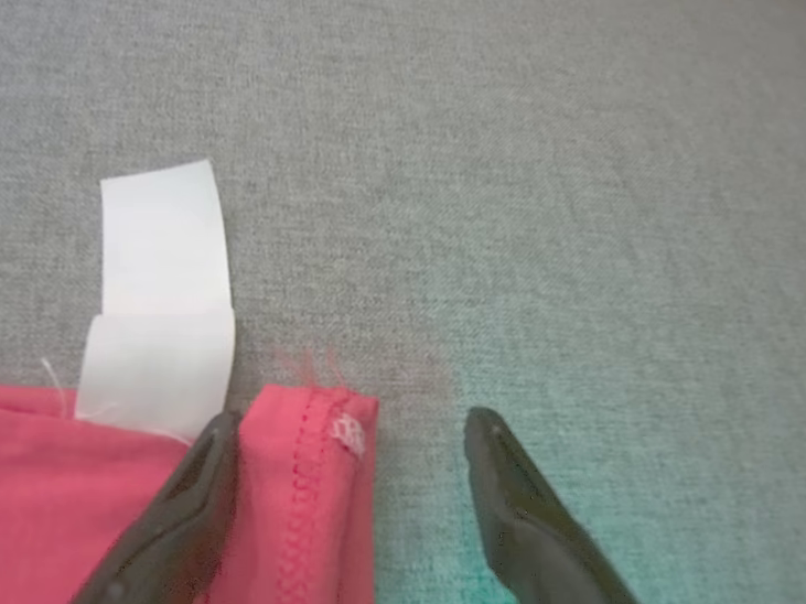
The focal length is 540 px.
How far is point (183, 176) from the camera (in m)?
0.12
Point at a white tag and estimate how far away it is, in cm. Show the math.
Position in the image: (156, 368)
Edges: (102, 289), (230, 304)
Apparent size = sqrt((230 - 102)^2 + (304 - 289)^2) = 129 px
Real size ≈ 2.5 cm
Distance from the camera = focal length * real size / apparent size = 540 * 2.5 / 129 = 10.5 cm
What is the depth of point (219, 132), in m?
0.13
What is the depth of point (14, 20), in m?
0.14
